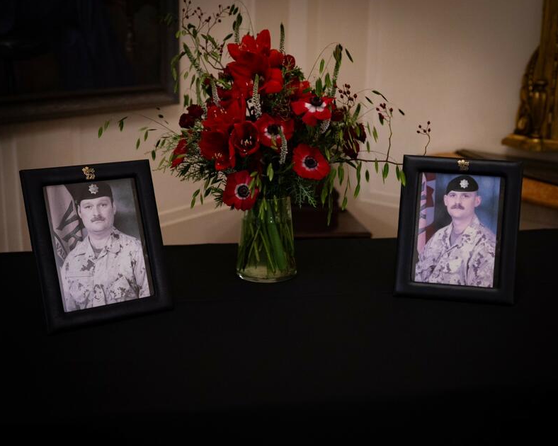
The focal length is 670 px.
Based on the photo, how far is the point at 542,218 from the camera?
3704mm

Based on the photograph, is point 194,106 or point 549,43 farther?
point 549,43

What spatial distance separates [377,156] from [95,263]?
3191 millimetres

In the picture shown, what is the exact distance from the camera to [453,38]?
4.20 m

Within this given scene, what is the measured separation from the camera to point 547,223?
12.1 ft

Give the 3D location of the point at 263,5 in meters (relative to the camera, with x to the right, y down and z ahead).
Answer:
(-0.10, -1.34, 4.15)

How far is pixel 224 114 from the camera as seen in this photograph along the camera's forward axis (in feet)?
4.64

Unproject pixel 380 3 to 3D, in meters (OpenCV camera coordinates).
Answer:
(0.64, -1.38, 4.23)

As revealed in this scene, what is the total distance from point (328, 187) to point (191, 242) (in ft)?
9.42

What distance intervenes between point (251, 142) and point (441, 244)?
1.63 feet

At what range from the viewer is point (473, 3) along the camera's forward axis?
4108 mm

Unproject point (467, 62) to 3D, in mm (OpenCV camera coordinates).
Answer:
(1178, -1005, 4221)

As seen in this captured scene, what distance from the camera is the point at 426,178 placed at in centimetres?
155

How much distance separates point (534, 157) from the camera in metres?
4.06

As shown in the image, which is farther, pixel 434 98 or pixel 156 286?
pixel 434 98

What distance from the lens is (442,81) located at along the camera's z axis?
429 centimetres

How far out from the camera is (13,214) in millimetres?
3298

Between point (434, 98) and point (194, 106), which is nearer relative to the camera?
point (194, 106)

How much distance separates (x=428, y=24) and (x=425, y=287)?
3066 millimetres

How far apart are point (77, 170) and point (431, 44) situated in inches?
131

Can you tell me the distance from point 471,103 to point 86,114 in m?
2.36
